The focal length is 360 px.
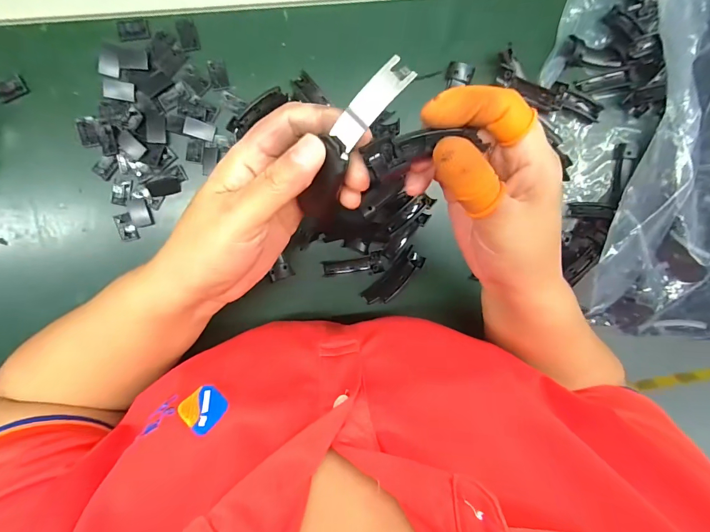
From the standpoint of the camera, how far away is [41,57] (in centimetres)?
31.2

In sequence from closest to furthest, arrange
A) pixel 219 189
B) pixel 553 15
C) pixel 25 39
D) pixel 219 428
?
1. pixel 219 189
2. pixel 219 428
3. pixel 25 39
4. pixel 553 15

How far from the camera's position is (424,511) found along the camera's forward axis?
0.170 m

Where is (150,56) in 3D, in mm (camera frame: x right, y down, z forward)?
(-180, -185, 316)

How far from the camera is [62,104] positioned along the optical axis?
0.317 meters

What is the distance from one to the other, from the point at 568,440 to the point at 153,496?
217mm

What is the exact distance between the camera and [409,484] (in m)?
0.178

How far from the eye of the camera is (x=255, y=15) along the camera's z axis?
32.3 centimetres

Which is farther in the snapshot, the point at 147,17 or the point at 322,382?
the point at 147,17

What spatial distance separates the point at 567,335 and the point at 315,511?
20.9 cm

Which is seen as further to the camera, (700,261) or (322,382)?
(700,261)

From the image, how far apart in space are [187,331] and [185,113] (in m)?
0.204

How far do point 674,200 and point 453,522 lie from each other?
314 millimetres

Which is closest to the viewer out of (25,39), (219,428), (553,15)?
(219,428)

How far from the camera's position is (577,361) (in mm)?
282

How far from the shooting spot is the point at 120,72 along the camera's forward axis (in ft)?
1.034

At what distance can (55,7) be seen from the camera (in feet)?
1.003

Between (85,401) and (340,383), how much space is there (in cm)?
17.6

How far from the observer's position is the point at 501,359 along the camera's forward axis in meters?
0.264

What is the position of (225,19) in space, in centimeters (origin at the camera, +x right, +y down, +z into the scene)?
(-11.5, -22.0, 32.0)

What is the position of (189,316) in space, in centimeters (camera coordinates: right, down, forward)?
(-10.4, 3.2, 22.6)

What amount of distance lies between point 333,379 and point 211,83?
28.3 cm

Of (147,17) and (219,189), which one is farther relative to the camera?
(147,17)
